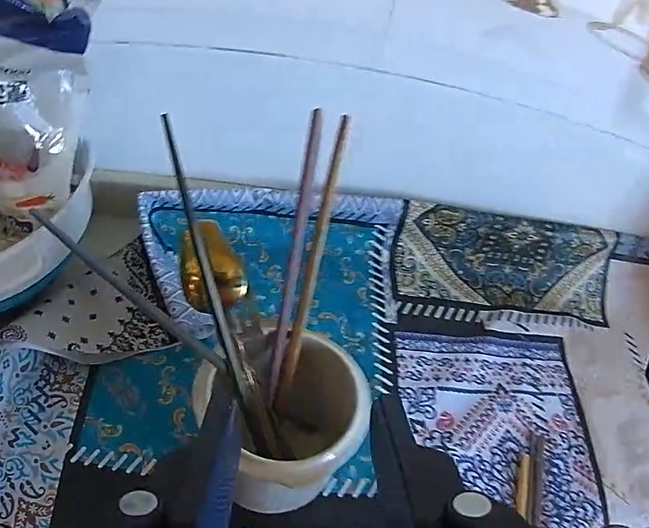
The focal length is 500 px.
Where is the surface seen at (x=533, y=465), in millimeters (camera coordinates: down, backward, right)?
(152, -336, 161)

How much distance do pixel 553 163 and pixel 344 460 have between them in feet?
1.054

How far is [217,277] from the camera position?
241 mm

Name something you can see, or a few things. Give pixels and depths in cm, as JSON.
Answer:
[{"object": "white utensil cup", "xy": [299, 477], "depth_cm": 22.1}, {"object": "loose brown chopstick", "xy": [527, 477], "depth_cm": 32.7}, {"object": "gold spoon", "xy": [225, 260], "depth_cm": 24.4}, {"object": "food bag", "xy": [6, 216], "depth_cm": 30.9}, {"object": "patterned cloth", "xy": [486, 411], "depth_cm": 36.3}]

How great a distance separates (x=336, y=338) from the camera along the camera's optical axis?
0.391 meters

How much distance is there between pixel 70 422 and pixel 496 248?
15.40 inches

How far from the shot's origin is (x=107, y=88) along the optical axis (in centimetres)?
36.1

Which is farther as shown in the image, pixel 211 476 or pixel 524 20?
pixel 524 20

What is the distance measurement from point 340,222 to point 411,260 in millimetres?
77

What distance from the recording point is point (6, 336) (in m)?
0.278

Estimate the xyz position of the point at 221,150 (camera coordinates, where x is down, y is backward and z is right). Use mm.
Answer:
(-96, -408, -86)

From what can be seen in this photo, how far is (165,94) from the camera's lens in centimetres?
36.7

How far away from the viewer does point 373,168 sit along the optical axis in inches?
16.54

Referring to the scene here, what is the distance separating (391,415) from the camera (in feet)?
0.349

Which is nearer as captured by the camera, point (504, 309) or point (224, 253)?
point (224, 253)

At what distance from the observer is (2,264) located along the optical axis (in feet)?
0.864

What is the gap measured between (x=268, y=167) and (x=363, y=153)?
8.2 cm

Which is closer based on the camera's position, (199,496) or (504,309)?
(199,496)
